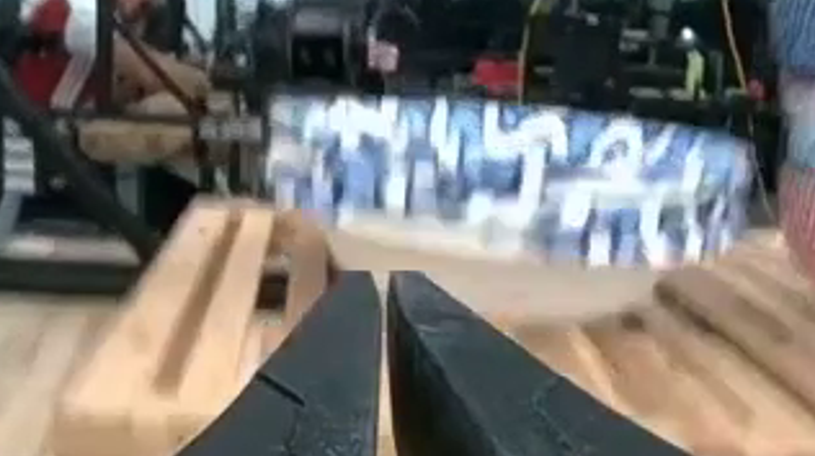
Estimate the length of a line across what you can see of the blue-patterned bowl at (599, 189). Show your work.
Physical span ≈ 16.6 cm
Opposite edges: (269, 148), (745, 207)
Span in pixels = sqrt((745 - 269)^2 + (207 - 148)^2) = 480 px
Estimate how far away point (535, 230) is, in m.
0.245
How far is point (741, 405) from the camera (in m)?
0.244
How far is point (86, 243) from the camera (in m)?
0.928
